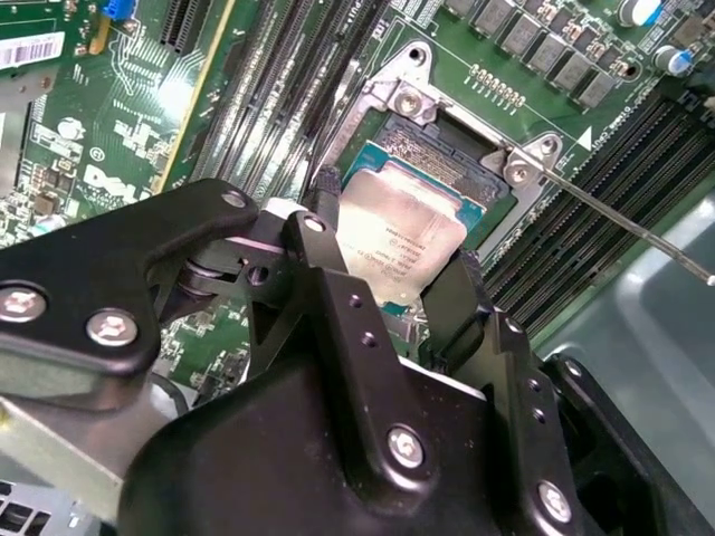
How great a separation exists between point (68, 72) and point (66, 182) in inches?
1.64

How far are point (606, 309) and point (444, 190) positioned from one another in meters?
0.09

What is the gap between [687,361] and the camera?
146 millimetres

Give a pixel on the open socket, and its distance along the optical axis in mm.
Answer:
(441, 155), 155 mm

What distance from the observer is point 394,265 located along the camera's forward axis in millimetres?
151

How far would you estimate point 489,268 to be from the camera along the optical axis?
0.18m

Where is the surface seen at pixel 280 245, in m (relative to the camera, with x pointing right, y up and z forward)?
(-0.018, 0.005, 0.106)

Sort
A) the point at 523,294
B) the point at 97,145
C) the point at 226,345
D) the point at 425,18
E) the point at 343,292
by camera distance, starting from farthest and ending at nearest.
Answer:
the point at 226,345 → the point at 523,294 → the point at 97,145 → the point at 425,18 → the point at 343,292

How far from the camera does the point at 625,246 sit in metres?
0.17

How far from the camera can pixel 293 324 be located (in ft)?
0.30

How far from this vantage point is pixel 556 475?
2.85 inches

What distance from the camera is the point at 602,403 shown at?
10.4 centimetres

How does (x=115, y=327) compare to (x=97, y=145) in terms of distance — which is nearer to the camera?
(x=115, y=327)

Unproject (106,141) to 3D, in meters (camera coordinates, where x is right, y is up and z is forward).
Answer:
(-0.091, 0.045, 0.160)

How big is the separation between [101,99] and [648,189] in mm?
196

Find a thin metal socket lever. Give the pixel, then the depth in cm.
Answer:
[604,209], 12.6 cm

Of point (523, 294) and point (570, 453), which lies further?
point (523, 294)

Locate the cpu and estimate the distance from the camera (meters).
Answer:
[401, 237], 0.146 meters

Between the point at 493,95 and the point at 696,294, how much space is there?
101mm

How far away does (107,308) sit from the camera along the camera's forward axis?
0.06 metres
